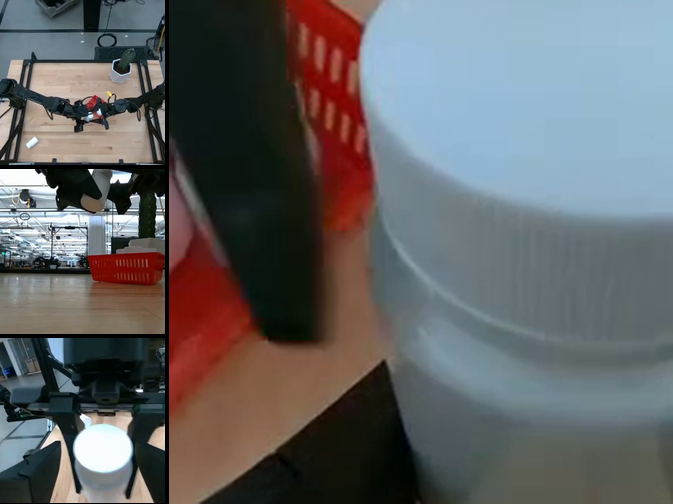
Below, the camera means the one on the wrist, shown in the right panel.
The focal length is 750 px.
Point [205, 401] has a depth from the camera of 0.238 m.
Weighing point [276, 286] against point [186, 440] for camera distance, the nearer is point [276, 286].
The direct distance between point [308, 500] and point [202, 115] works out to 0.034 m.
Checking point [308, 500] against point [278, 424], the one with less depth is point [308, 500].
